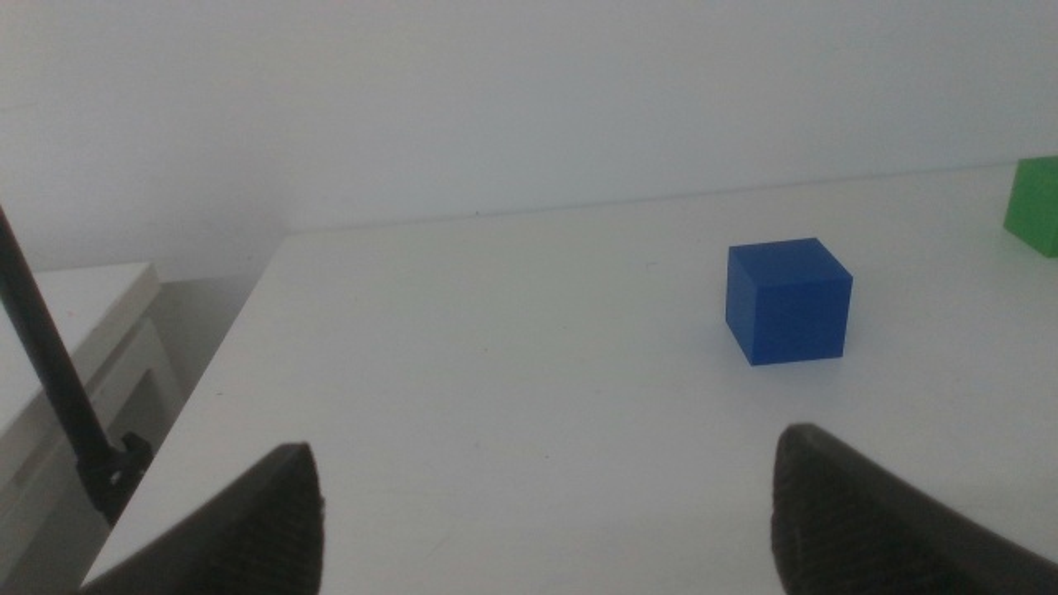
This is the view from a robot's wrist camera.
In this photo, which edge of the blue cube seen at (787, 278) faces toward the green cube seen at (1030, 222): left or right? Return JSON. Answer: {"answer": "right"}
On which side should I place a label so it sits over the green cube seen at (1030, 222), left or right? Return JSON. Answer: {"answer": "right"}
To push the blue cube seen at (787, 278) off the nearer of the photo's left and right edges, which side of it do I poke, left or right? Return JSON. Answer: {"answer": "left"}
